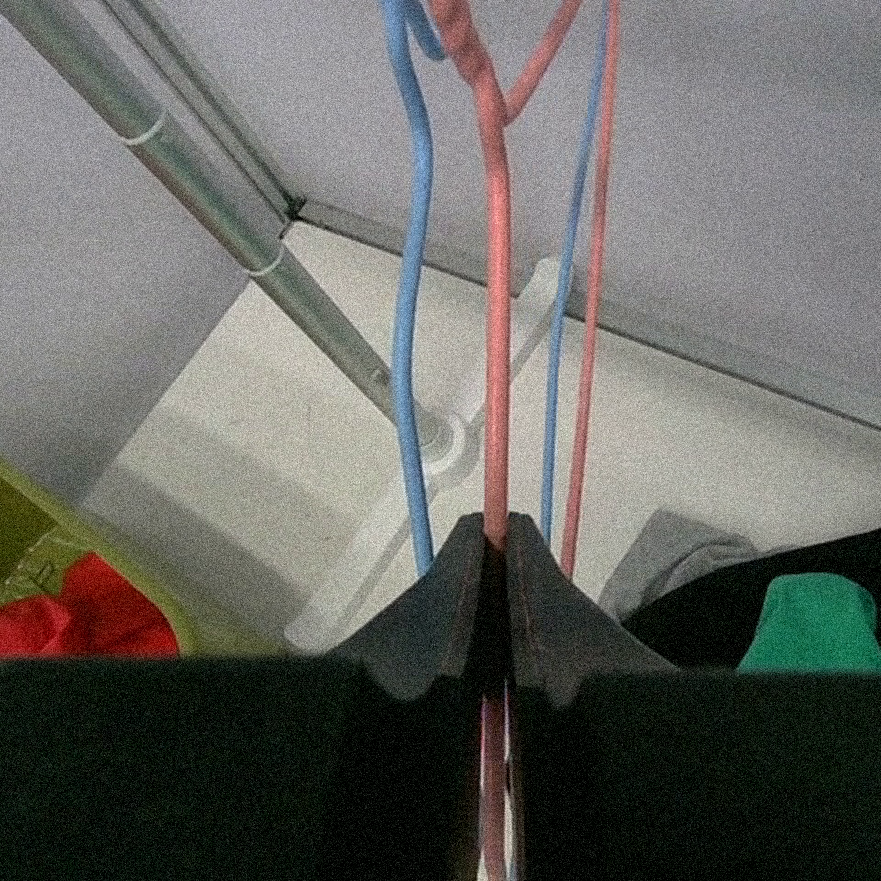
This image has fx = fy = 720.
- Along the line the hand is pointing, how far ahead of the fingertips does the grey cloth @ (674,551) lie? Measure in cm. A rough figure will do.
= 17
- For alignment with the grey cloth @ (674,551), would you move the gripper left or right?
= right
